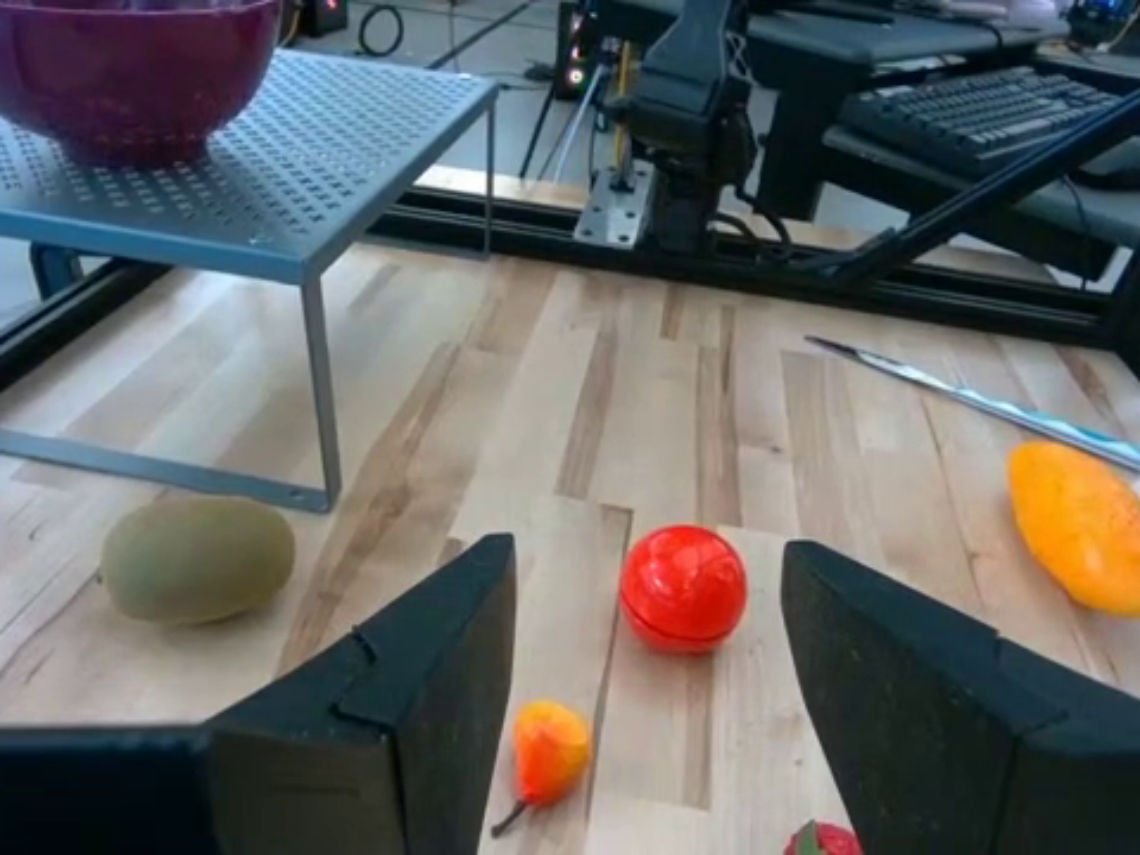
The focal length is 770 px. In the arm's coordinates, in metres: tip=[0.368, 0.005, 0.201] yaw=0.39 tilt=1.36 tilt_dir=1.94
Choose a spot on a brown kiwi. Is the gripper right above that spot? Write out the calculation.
Brown kiwi: pixel (198, 559)
Where the gripper would land: below the image
Error right in the image ≈ -0.143 m
Error up in the image ≈ 0.141 m
Image right, in the arm's axes = (cos(yaw), sin(yaw)) = (cos(0.39), sin(0.39)) = (0.925, 0.380)
Image up, in the arm's axes = (-sin(yaw), cos(yaw)) = (-0.380, 0.925)
Move = error right * image right + error up * image up = -0.143 * (0.925, 0.380) + 0.141 * (-0.380, 0.925) = (-0.186, 0.076) m
Goal = tip + move = (0.368, 0.005) + (-0.186, 0.076) = (0.182, 0.081) m
Length of the move = sqrt((-0.186)^2 + 0.076^2) = 0.201 m
Lined up (within 0.02 m)? 0.201 >= 0.02, so no
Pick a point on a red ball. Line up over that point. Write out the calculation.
Red ball: pixel (682, 585)
Where the gripper would land: below the image
Error right in the image ≈ 0.047 m
Error up in the image ≈ 0.151 m
Image right, in the arm's axes = (cos(yaw), sin(yaw)) = (cos(0.39), sin(0.39)) = (0.925, 0.380)
Image up, in the arm's axes = (-sin(yaw), cos(yaw)) = (-0.380, 0.925)
Move = error right * image right + error up * image up = 0.047 * (0.925, 0.380) + 0.151 * (-0.380, 0.925) = (-0.014, 0.158) m
Goal = tip + move = (0.368, 0.005) + (-0.014, 0.158) = (0.354, 0.163) m
Length of the move = sqrt((-0.014)^2 + 0.158^2) = 0.159 m
Lined up before moving (within 0.02 m)? 0.159 >= 0.02, so no
